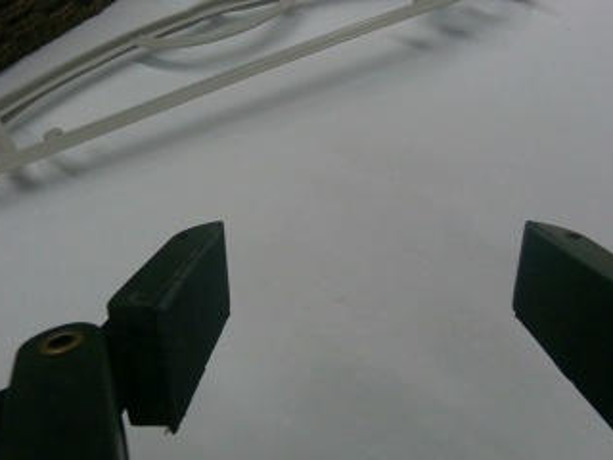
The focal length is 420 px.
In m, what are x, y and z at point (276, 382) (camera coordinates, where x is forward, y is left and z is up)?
(0.175, 0.012, -0.064)

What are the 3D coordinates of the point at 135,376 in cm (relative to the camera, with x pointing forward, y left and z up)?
(7.0, 2.8, -2.4)

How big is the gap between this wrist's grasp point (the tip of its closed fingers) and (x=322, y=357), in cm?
8.2

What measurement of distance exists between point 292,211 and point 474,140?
10.9cm

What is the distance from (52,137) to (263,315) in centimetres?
17.1

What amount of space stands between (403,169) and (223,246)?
14.9cm

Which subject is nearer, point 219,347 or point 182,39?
point 219,347

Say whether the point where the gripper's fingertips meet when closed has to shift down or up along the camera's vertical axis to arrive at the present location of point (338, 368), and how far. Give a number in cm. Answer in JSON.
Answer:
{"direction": "down", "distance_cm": 5.2}

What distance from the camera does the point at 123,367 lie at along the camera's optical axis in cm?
7.0

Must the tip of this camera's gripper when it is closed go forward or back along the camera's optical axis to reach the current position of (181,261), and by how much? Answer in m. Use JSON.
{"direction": "back", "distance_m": 0.030}

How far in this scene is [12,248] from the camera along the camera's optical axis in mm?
223

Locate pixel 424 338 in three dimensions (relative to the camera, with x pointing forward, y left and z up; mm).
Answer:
(177, -51, -47)

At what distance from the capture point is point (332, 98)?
254mm

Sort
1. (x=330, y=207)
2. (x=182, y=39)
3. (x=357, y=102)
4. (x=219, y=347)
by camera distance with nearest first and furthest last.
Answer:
(x=219, y=347)
(x=330, y=207)
(x=357, y=102)
(x=182, y=39)

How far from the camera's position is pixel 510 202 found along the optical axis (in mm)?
205

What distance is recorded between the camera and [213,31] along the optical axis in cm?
29.9

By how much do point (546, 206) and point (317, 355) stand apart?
136 millimetres

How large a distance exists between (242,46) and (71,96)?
116mm

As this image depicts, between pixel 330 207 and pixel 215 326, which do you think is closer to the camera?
pixel 215 326

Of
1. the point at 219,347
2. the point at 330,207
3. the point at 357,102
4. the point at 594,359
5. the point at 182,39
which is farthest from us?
the point at 182,39

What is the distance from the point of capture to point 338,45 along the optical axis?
0.279 metres

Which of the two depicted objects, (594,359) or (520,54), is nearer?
(594,359)

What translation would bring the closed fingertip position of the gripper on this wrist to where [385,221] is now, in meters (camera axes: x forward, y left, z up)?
(0.096, -0.024, 0.011)

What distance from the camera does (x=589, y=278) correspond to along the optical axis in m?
0.075

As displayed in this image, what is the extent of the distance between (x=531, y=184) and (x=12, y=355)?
0.261m

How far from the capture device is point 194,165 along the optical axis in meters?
0.238

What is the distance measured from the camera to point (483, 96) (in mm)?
243
